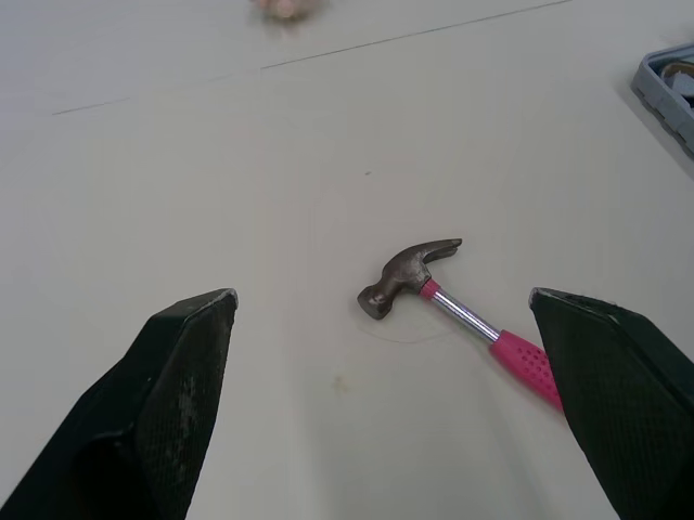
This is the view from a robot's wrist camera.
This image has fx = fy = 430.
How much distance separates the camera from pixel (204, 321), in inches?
3.1
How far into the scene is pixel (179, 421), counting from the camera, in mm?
67
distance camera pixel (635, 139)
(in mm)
318
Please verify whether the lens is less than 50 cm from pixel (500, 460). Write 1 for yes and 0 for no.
1
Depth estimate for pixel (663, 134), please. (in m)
0.319
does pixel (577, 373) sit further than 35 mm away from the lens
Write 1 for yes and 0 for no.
1
